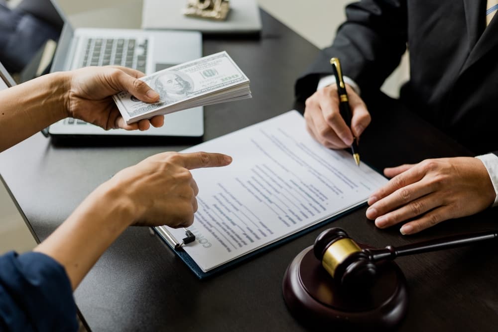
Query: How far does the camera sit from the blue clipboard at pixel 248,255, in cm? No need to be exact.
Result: about 81 cm
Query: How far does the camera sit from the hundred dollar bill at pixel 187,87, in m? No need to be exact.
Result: about 0.89 m
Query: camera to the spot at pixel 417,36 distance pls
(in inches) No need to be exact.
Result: about 42 in
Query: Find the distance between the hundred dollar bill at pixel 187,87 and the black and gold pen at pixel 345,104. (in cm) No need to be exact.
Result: about 21 cm
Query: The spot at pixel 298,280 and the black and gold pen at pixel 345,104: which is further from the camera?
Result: the black and gold pen at pixel 345,104
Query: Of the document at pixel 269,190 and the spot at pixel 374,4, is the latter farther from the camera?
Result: yes
